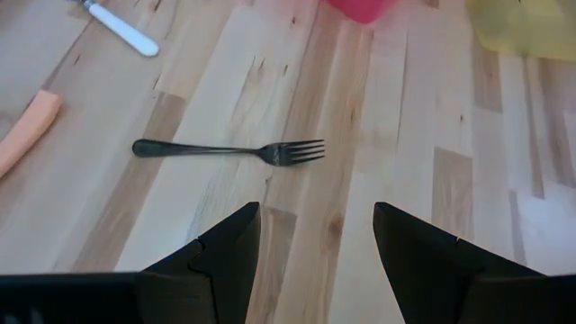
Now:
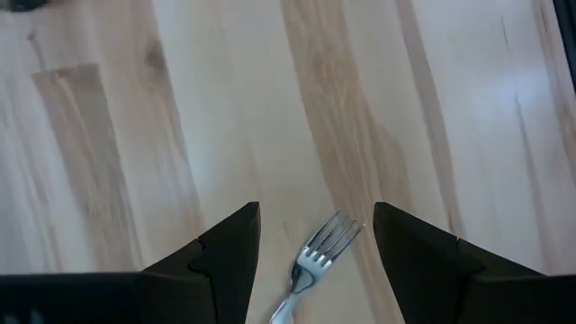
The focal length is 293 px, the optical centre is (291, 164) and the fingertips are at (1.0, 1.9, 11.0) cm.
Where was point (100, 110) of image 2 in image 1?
[284, 249]
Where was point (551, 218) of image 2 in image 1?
out of view
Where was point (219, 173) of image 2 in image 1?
out of view
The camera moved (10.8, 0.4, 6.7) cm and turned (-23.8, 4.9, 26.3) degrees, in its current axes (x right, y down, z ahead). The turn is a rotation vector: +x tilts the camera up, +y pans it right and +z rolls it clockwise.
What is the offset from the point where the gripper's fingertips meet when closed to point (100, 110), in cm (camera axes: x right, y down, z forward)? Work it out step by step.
Match in image 1: (284, 249)
Lens distortion: small
Without the rotation = (284, 249) rotated by (23.8, -4.9, -26.3) degrees = (270, 129)
Disparity in x = 270 - 100 = 170 px
Pixels from centre = 270 - 291 = -21 px
Depth = (focal length × move right - pixels from centre × move ahead) / disparity = (293 × 10.8 - (-21) × 6.7) / 170 = (3164.4 - (-140.7)) / 170 = 3305.1 / 170 = 19.4 cm
Right of the camera ≈ -12.8 cm
Down from the camera ≈ -3.7 cm
Offset = (right, down, depth) - fingertips = (-12.8, -3.7, 19.4) - (1.0, 1.9, 11.0) = (-13.8, -5.6, 8.4) cm
Would closing now pinch that exact spot? no
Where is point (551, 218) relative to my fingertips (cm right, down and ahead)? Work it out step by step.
Match in image 1: out of view, so can't triangulate
Estimated depth ≈ 23.9 cm
Right of the camera ≈ 21.5 cm
Down from the camera ≈ 4.4 cm
Offset = (right, down, depth) - fingertips = (21.5, 4.4, 23.9) - (1.0, 1.9, 11.0) = (20.5, 2.5, 12.9) cm
Would closing now pinch that exact spot? no
